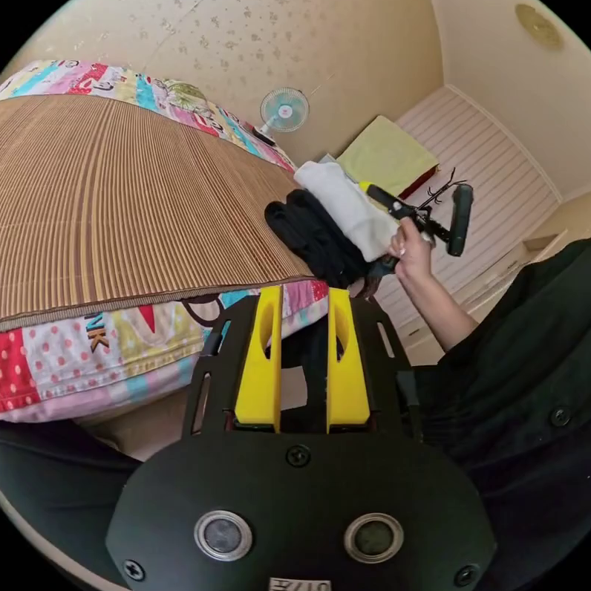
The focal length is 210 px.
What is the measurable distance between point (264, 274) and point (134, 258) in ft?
1.079

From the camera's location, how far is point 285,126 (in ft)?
5.223

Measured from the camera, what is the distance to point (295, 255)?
29.32 inches

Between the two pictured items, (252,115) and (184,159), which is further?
(252,115)

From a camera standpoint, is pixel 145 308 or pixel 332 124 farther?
pixel 332 124

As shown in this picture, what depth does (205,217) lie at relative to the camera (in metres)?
0.523

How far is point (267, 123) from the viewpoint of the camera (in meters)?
1.592

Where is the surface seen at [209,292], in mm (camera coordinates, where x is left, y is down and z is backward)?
(170, -5, -396)

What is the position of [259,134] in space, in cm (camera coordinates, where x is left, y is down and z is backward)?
(35.7, -147.4, -158.2)

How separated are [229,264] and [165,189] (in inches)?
11.36

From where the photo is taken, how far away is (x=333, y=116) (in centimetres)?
192.8

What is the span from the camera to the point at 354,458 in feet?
0.148

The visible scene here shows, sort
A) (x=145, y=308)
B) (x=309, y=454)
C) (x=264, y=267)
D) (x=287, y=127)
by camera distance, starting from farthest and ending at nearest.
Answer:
(x=287, y=127), (x=264, y=267), (x=145, y=308), (x=309, y=454)

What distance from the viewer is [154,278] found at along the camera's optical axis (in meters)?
0.325

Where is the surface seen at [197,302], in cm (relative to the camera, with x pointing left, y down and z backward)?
(18.3, 1.3, -36.5)

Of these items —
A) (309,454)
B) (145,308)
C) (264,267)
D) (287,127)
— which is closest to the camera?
(309,454)

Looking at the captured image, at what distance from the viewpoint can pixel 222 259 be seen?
0.481 m

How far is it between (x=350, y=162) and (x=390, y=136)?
67.6 cm

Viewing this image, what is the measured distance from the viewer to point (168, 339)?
30.9 cm

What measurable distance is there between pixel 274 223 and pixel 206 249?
1.095 feet

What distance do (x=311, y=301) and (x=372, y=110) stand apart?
2.940 m

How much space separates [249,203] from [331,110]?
2.181 metres

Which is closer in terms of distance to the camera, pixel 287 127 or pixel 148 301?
pixel 148 301
